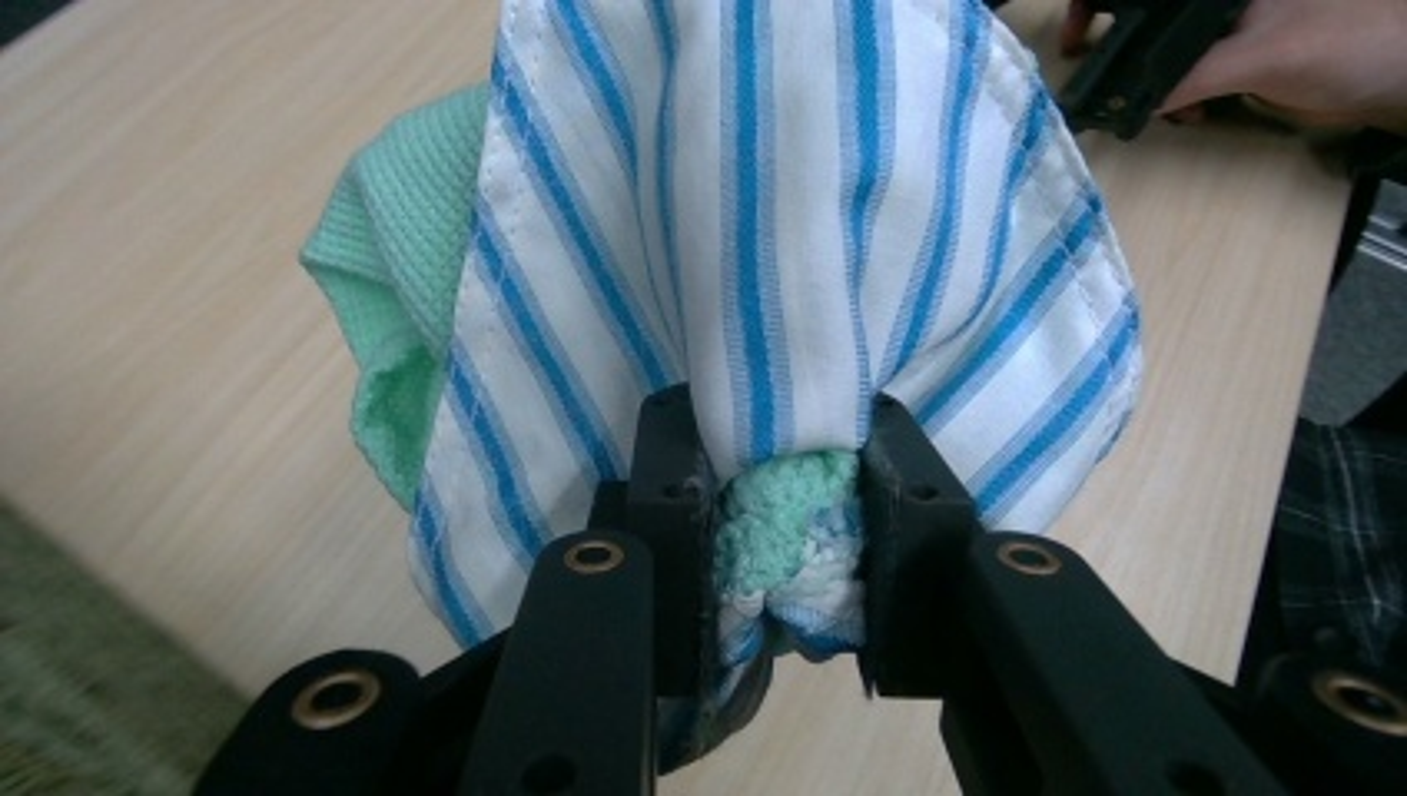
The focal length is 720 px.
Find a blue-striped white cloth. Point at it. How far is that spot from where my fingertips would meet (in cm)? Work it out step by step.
Where the fingertips would meet: at (765, 446), depth ≈ 11.4 cm
Blue-striped white cloth: at (794, 223), depth ≈ 8.5 cm
Forward = object depth − fingertip depth = 8.5 − 11.4 = -2.9 cm
Right of the fingertips ≈ 0.1 cm
Down from the fingertips ≈ -2.8 cm
Distance = √(forward² + right² + down²) = √((-2.9)² + 0.1² + (-2.8)²) = 4.0 cm
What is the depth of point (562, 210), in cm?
11.2
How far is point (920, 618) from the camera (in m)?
0.08
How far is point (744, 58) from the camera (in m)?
0.09
